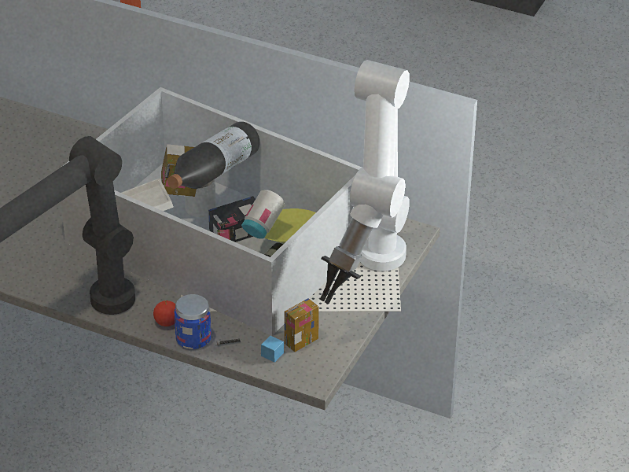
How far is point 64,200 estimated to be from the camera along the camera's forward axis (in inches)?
174.62

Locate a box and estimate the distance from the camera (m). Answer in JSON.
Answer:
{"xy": [301, 325], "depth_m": 4.201}

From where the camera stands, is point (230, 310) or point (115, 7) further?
point (115, 7)

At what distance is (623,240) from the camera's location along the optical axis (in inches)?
228.17

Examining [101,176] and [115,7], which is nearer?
[101,176]

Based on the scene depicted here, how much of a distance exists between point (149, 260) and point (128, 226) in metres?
0.097

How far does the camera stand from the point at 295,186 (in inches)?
179.15

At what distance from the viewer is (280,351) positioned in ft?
13.827

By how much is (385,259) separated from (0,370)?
1.424 meters

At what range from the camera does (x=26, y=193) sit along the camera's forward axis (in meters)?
3.984

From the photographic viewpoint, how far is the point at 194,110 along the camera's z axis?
460.3cm

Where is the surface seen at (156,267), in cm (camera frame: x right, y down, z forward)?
(-36.9, 7.4, 438.1)

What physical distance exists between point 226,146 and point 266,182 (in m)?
0.220

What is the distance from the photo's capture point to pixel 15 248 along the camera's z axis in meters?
4.506

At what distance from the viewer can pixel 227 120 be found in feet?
14.948

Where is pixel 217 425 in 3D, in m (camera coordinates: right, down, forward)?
(-0.266, 0.521, 5.170)

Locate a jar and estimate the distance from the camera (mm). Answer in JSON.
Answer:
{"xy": [263, 214], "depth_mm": 4344}

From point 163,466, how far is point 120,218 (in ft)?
3.151

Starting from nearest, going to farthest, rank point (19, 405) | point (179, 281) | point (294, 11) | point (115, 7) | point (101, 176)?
point (101, 176) < point (179, 281) < point (115, 7) < point (19, 405) < point (294, 11)
